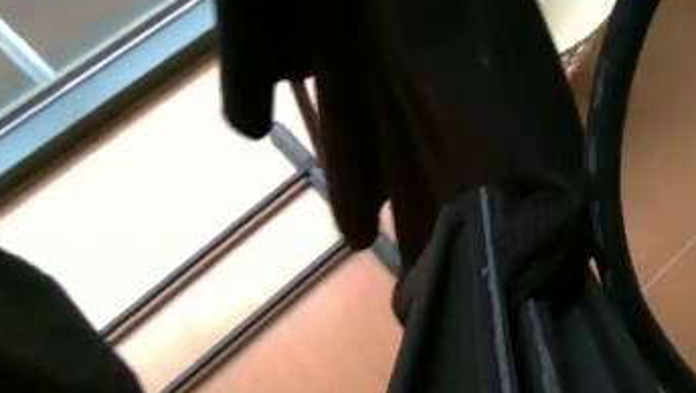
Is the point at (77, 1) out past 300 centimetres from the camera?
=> no
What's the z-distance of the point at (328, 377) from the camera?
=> Somewhere near 121.9 centimetres.
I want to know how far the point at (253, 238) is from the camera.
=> Depth: 133.7 centimetres.
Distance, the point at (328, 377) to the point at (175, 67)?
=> Estimated: 72.8 centimetres.
